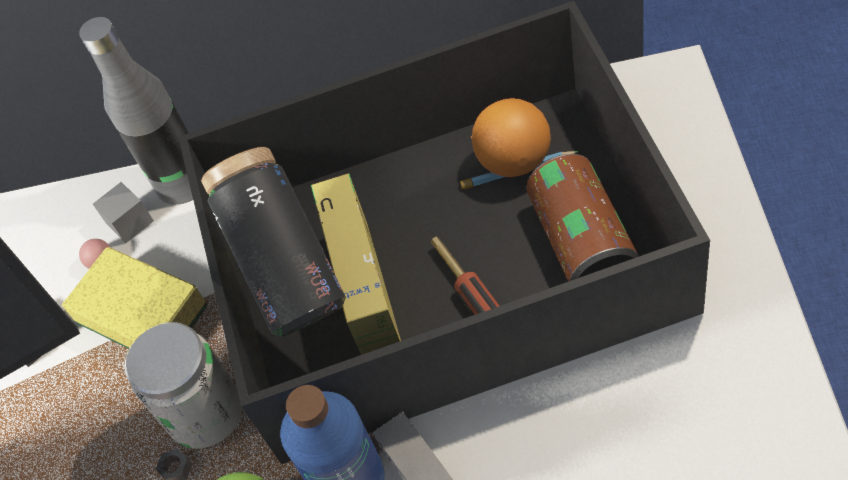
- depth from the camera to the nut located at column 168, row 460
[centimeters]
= 100.2
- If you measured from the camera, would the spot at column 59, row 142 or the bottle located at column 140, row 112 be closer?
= bottle located at column 140, row 112
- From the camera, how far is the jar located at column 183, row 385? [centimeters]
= 92.3
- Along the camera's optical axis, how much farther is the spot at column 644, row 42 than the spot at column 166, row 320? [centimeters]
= 98.1
